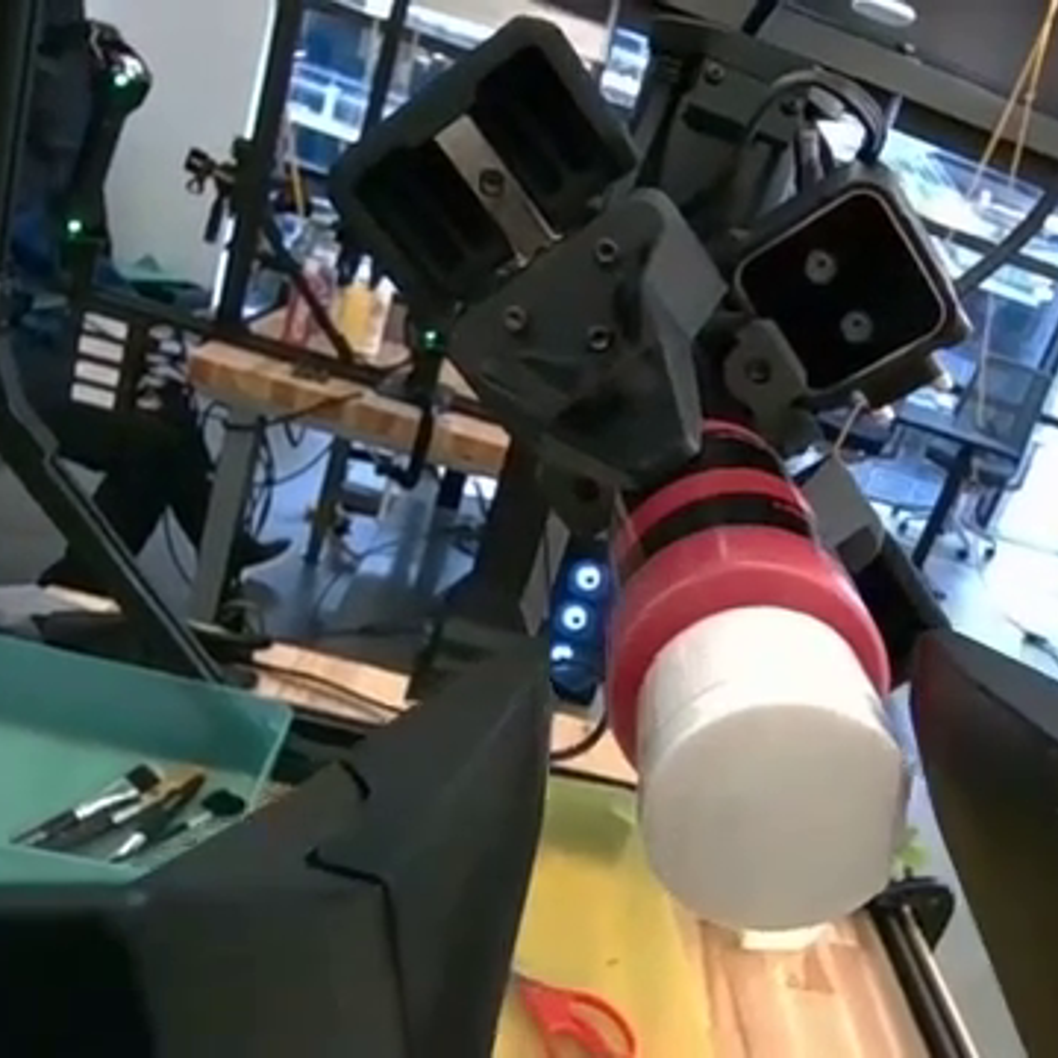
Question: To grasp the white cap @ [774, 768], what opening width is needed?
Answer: The white cap @ [774, 768]: about 1.0 inches.

